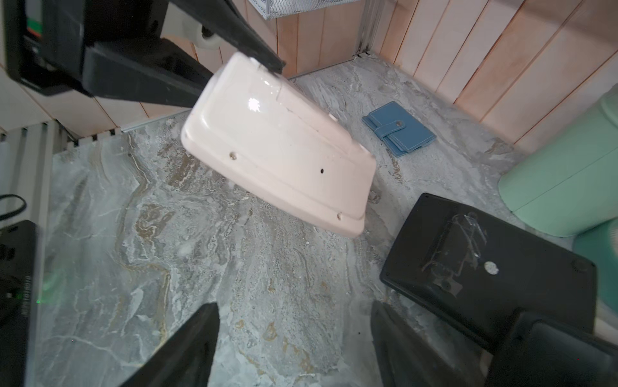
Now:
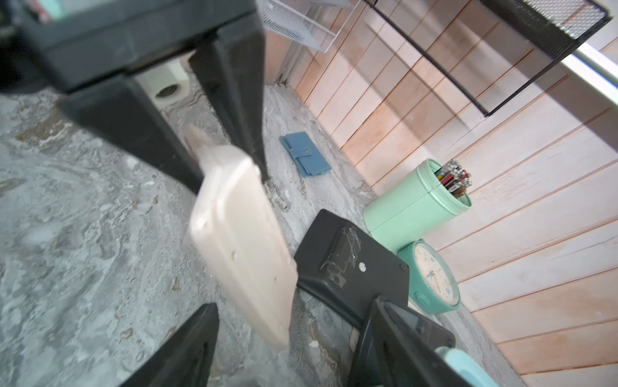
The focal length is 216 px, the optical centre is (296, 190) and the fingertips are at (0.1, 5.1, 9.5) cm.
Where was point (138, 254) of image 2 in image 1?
[242, 260]
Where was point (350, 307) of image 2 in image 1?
[471, 322]
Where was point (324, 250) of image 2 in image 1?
[427, 247]
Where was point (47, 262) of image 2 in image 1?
[190, 268]
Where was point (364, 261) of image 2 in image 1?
[494, 260]
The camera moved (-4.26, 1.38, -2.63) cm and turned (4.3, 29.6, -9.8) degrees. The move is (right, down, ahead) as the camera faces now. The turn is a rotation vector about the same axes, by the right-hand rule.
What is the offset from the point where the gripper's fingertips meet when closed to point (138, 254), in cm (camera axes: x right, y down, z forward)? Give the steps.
Same point in image 1: (242, 260)
Lens distortion: small
Corrected for the turn = (242, 260) rotated by (-4.3, -29.6, 9.8) degrees = (65, 282)
Shift in x = 65 − 138 = -73 px
Pixels from centre = 65 − 296 = -231 px
Depth = (focal length × move right − pixels from centre × move ahead) / shift = (216 × (-4.26) − (-231) × (-2.63)) / (-73) = (-920.16 − 607.53) / (-73) = -1527.69 / (-73) = 20.9 cm
Right of the camera ≈ -15.3 cm
Down from the camera ≈ 5.8 cm
From the fingertips = (right, down, depth) − fingertips = (-15.3, 5.8, 20.9) − (0.1, 5.1, 9.5) = (-15.4, 0.7, 11.4) cm
Between the fingers? no
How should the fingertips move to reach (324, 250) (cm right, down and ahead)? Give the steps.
Same point in image 1: (427, 247)
Lens distortion: small
Corrected for the turn = (427, 247) rotated by (-4.3, -29.6, 9.8) degrees = (293, 266)
Shift in x = 293 − 324 = -31 px
Pixels from centre = 293 − 296 = -3 px
Depth = (focal length × move right − pixels from centre × move ahead) / shift = (216 × (-4.26) − (-3) × (-2.63)) / (-31) = (-920.16 − 7.89) / (-31) = -928.05 / (-31) = 29.9 cm
Right of the camera ≈ 3.9 cm
Down from the camera ≈ 7.7 cm
From the fingertips = (right, down, depth) − fingertips = (3.9, 7.7, 29.9) − (0.1, 5.1, 9.5) = (3.8, 2.6, 20.4) cm
Between the fingers? no
